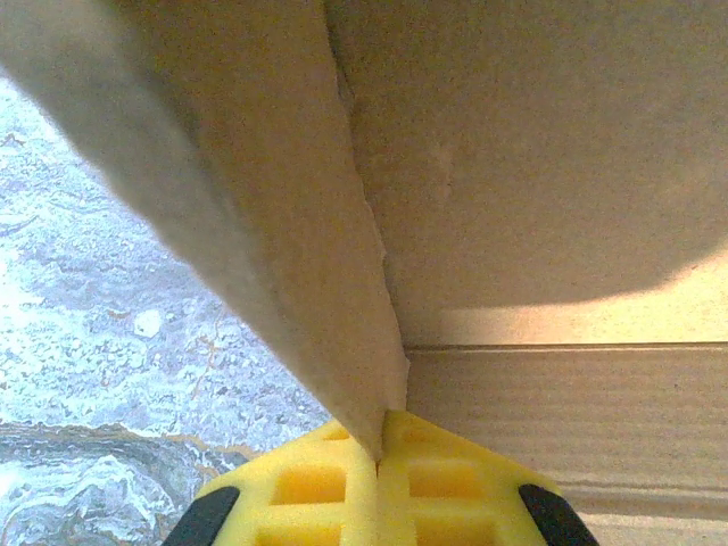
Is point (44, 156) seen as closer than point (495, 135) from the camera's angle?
No

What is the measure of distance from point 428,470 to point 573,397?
68 millimetres

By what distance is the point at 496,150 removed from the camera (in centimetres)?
7.5

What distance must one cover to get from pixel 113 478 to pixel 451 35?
0.514 feet

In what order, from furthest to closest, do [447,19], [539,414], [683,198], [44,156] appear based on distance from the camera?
[44,156] > [539,414] > [683,198] > [447,19]

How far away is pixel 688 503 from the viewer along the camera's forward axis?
0.108 meters

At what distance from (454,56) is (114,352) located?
0.150 metres

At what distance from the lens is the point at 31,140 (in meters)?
0.203

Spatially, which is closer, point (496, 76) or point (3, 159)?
point (496, 76)

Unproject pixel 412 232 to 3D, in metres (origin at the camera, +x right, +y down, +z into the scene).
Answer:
(0.009, -0.008, 0.091)

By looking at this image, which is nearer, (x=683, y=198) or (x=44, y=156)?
(x=683, y=198)

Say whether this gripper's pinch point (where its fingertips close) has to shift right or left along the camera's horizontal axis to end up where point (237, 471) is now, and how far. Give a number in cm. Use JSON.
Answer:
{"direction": "left", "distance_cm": 2.2}

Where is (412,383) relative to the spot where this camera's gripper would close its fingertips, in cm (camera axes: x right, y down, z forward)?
(1.1, -0.3, 3.6)

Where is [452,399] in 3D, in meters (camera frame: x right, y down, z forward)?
(0.023, 0.036, 0.126)

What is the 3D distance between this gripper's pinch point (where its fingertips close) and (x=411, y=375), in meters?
0.039

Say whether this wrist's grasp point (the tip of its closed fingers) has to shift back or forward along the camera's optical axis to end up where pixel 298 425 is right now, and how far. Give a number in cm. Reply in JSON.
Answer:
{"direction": "forward", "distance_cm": 4.2}

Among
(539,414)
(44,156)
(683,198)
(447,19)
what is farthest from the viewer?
(44,156)

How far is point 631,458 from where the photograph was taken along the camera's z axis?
113mm

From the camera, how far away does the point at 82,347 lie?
15.9 cm

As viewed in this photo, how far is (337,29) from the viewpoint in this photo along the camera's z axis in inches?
2.38

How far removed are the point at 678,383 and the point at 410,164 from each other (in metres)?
0.098

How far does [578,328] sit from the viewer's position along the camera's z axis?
119 millimetres

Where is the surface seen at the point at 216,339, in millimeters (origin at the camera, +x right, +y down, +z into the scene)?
(-51, 22, 150)

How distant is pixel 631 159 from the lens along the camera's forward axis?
0.245 ft

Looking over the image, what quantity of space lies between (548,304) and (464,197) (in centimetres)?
4.5

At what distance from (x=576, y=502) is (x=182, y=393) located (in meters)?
0.120

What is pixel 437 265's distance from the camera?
100 mm
